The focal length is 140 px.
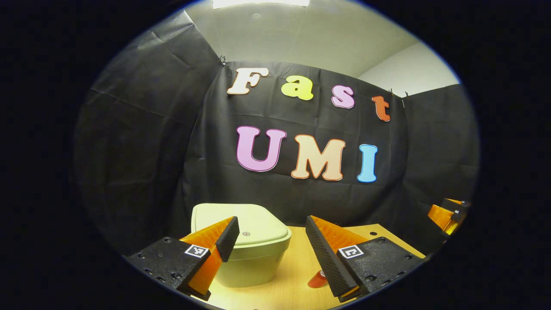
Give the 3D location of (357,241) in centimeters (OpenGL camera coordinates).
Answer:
(6.9, -8.1, -7.6)

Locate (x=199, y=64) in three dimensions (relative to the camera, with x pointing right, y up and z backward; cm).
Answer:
(-51.3, 70.5, -59.6)

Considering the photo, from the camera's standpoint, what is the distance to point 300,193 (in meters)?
0.77

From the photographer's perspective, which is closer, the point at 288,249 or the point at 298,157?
the point at 288,249

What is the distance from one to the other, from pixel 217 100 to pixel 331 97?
0.78 metres

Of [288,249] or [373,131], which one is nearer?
[288,249]

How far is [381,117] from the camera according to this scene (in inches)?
28.07

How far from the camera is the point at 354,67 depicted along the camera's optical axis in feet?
4.10

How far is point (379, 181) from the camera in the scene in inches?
25.77

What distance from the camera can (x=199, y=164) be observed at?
77.7 cm

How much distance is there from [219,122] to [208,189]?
19.62 inches

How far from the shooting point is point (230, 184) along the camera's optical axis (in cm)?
77.8

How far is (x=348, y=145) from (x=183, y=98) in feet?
3.48

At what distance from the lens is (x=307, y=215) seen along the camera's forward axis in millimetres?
754

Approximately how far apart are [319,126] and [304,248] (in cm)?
75.0

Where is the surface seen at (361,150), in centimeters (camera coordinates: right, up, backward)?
(53.2, 4.6, -72.7)

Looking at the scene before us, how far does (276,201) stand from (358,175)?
53.0 centimetres

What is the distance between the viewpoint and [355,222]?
26.58 inches

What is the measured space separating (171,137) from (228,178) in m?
0.45

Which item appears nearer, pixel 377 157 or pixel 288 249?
pixel 288 249

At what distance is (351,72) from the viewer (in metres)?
1.36
